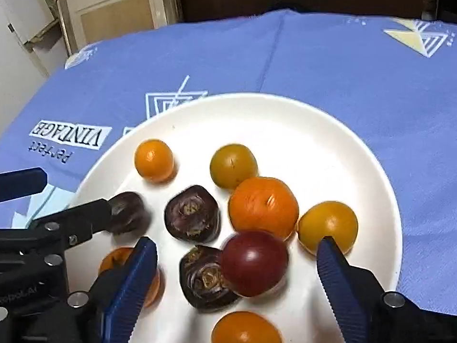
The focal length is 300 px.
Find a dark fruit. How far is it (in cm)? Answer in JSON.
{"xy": [192, 214], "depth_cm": 20.5}
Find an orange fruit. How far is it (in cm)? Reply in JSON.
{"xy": [261, 203], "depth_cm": 17.8}
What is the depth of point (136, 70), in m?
0.404
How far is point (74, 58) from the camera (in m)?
0.510
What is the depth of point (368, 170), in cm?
19.2
